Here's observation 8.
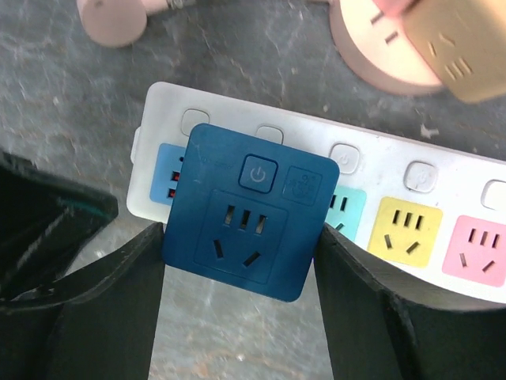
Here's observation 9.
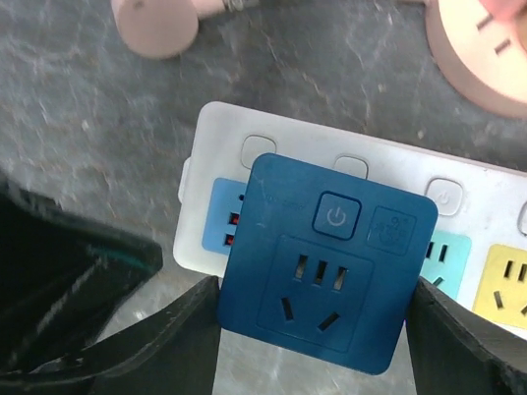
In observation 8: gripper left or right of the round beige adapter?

right

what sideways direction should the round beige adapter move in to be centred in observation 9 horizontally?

right

